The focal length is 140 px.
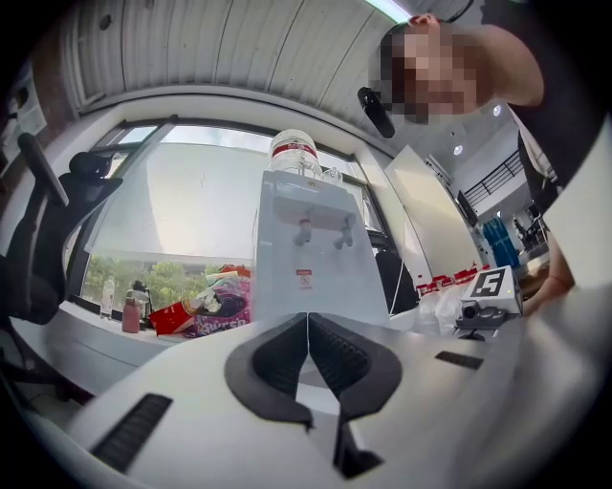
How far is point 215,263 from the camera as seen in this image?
2.504 ft

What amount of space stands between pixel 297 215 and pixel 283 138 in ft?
1.579

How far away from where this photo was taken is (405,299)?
864 mm

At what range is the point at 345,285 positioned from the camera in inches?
12.38

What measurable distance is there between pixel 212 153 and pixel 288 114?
1.037 metres

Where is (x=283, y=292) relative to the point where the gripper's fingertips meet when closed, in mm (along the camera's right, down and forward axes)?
(-49, 37, 148)

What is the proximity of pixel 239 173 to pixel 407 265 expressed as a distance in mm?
1739

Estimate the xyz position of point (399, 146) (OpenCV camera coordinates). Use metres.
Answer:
(1.754, -1.839, 2.126)

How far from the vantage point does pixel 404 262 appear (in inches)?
48.19

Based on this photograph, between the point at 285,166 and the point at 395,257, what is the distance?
3.509 feet

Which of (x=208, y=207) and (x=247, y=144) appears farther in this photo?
(x=247, y=144)

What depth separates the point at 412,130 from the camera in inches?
70.59

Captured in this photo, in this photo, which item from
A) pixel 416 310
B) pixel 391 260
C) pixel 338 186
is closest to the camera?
pixel 338 186

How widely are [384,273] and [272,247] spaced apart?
38.61 inches

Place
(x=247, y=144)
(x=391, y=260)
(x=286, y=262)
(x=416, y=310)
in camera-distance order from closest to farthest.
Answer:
(x=286, y=262) < (x=416, y=310) < (x=391, y=260) < (x=247, y=144)

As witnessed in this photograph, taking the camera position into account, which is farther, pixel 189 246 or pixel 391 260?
pixel 391 260

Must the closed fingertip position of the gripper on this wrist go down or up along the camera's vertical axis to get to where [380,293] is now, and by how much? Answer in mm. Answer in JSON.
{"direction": "down", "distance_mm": 68}

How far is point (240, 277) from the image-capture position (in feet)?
1.864

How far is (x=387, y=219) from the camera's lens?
144.9 centimetres

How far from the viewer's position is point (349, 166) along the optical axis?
203.2 centimetres

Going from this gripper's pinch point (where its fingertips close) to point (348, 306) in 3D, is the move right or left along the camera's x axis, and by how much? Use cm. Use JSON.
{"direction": "right", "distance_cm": 8.4}

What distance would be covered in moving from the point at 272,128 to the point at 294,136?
1466 millimetres

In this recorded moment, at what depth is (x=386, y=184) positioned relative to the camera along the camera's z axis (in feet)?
4.757

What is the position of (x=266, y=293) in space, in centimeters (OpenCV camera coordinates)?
(-6.4, 8.1, 22.3)

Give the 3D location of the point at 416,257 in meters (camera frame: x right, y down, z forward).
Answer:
(0.993, 0.121, 1.109)

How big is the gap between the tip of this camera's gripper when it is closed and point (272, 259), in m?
0.160
